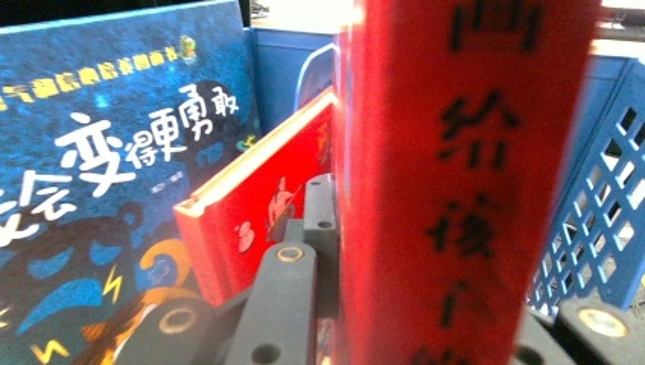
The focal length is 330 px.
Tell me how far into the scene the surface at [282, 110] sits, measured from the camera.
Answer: About 27.9 cm.
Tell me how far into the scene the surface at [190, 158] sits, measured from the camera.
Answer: About 21.2 cm.
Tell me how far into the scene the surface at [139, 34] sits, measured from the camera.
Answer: About 16.8 cm.
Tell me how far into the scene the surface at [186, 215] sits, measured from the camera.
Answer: About 10.7 cm.
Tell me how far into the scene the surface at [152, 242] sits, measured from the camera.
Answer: About 19.8 cm.
